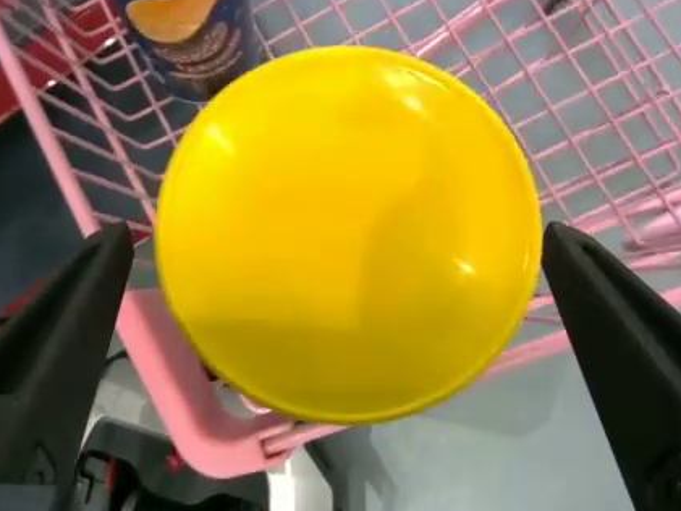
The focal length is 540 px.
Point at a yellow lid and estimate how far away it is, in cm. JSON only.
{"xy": [343, 162], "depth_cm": 10.7}
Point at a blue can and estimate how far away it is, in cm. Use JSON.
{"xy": [173, 8], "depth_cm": 23.9}
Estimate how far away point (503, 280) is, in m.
0.101
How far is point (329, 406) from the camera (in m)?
0.102
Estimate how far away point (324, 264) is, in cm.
10.4
